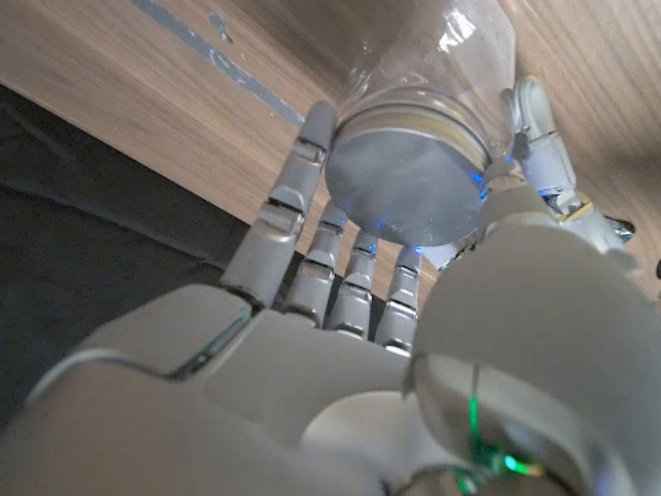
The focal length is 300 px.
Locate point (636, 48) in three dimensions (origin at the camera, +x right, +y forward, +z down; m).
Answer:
(0.178, 0.165, -0.107)

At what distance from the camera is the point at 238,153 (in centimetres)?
32.4

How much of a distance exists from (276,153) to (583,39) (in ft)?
0.814

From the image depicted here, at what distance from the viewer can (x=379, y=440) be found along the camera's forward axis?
5.3cm

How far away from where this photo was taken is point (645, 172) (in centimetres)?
22.2

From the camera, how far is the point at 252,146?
311mm

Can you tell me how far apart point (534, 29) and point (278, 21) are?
16.0 centimetres

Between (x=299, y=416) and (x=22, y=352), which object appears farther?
(x=22, y=352)

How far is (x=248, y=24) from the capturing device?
0.716 ft

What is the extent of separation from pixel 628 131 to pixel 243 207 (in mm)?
383

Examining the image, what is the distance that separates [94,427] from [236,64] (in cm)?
25.1

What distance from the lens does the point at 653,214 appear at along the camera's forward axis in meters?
0.250

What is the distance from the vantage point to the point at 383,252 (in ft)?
1.297

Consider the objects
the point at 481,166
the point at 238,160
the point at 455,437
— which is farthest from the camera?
the point at 238,160

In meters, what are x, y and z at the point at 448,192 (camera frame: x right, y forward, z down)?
(0.047, 0.118, -0.020)

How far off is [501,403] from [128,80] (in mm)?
345

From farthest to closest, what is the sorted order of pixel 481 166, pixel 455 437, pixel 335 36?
pixel 335 36
pixel 481 166
pixel 455 437

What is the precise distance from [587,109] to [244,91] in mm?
258

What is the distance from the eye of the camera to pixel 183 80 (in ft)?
0.878

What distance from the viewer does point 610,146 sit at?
214mm

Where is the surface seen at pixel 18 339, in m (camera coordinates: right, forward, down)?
(-0.335, 0.360, 0.093)

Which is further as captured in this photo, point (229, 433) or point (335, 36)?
point (335, 36)
